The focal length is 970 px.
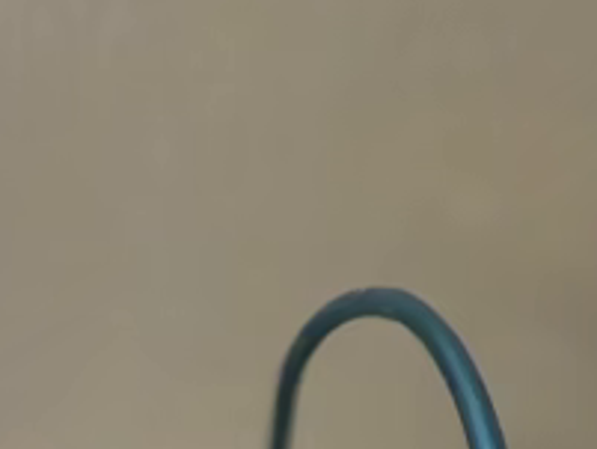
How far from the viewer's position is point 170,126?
32.5 centimetres

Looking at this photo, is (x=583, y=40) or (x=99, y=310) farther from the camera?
(x=99, y=310)

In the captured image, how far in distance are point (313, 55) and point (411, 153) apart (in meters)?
0.040

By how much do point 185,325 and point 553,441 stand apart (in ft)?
0.480

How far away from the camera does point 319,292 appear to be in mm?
343

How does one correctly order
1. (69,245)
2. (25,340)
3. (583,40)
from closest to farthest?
(583,40), (69,245), (25,340)

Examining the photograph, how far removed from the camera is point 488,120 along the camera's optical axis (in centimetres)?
27.0

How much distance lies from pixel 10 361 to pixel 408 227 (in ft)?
0.711

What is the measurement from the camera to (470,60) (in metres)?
0.262

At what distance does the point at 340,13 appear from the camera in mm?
272

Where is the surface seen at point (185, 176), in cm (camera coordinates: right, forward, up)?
(-3.5, 33.6, 1.6)

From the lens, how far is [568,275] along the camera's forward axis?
0.952ft

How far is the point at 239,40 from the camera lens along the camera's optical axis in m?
0.293

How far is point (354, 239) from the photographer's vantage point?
32.1 cm

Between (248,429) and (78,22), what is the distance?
0.183m

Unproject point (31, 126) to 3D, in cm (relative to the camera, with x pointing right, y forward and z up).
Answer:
(-8.7, 35.3, 3.3)

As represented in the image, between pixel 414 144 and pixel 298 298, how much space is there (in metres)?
0.088

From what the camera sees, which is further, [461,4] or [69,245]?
[69,245]

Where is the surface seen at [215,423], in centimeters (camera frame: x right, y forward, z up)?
(-3.2, 42.0, -8.3)

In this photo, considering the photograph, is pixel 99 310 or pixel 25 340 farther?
pixel 25 340

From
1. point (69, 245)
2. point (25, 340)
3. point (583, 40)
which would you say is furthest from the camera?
point (25, 340)

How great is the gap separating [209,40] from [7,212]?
12.9 cm

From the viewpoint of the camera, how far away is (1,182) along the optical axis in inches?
14.86
